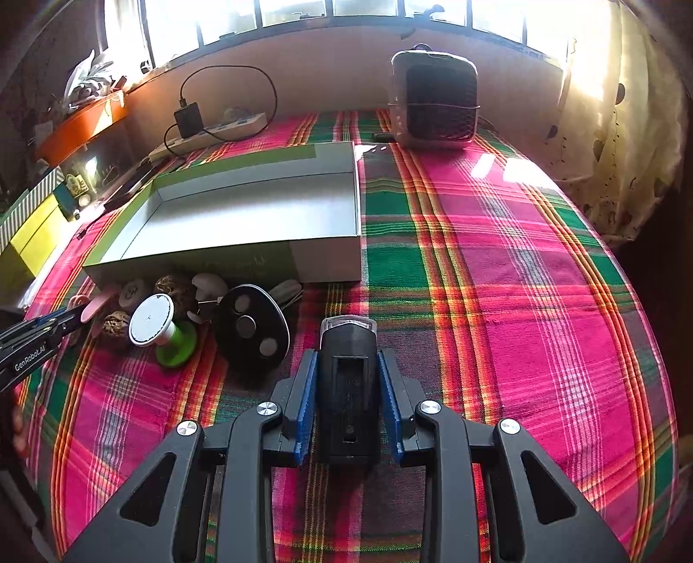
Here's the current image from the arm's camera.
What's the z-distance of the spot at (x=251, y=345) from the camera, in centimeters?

I'd say 12.3 centimeters.

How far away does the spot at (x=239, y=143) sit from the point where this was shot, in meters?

Estimated at 0.363 meters.

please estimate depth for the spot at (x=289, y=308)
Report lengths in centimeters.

Roughly 15.2 centimeters from the viewpoint.

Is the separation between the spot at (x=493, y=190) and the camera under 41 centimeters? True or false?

True.

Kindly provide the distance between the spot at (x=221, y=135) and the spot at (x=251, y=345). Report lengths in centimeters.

Looks like 43.3 centimeters.

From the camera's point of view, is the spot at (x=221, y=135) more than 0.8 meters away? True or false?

False.

